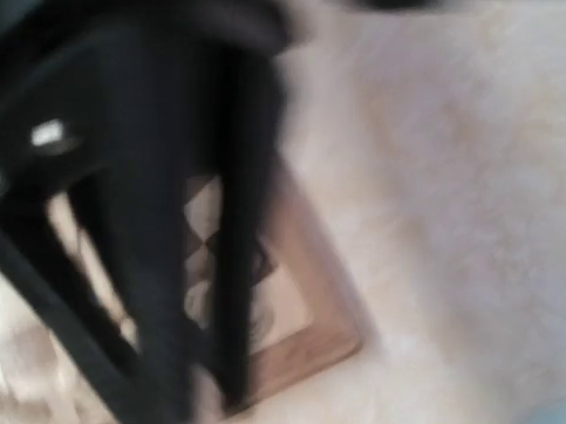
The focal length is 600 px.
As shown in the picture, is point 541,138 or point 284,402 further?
point 541,138

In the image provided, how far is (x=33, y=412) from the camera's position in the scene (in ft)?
0.907

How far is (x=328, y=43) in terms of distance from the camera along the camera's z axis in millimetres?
398

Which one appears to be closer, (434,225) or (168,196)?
(168,196)

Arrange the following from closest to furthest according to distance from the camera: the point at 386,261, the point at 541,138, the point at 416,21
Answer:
the point at 386,261
the point at 541,138
the point at 416,21

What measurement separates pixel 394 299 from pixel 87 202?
0.222 m

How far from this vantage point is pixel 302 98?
0.380 m

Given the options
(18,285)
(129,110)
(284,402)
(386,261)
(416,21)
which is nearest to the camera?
(129,110)

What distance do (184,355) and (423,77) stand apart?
32.4 centimetres

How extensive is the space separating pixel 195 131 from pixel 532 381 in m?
0.274

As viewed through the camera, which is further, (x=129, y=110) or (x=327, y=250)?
(x=327, y=250)

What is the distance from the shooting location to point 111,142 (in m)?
0.094

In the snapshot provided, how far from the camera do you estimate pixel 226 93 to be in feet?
0.410

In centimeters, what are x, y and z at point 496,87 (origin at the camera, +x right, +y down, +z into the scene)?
(14.3, -8.4, 38.5)

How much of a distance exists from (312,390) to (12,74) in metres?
0.247

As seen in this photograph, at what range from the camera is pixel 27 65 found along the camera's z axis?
0.095 meters

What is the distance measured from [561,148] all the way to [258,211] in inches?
12.00

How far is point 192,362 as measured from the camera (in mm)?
106

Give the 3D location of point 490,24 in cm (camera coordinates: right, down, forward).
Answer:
(14.9, -13.6, 40.8)

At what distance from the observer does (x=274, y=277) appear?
0.305 m

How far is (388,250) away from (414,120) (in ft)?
0.298

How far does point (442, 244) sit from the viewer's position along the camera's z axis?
33.9 centimetres

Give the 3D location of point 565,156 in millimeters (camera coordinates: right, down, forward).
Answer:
(182, -37, 363)
